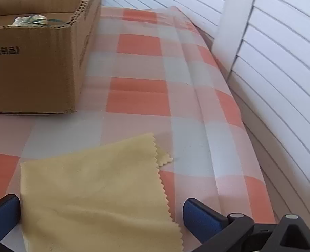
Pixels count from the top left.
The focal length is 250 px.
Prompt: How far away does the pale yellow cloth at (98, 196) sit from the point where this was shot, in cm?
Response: 14.6 centimeters.

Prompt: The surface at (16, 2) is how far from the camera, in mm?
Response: 326 millimeters.

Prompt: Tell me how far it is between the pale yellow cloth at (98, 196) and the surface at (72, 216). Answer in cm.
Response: 2.1 centimeters.

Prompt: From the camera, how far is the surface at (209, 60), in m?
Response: 0.321 meters.

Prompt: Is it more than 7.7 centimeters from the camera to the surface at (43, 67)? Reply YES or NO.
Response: YES.

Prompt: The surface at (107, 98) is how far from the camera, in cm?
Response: 22.4 centimeters.

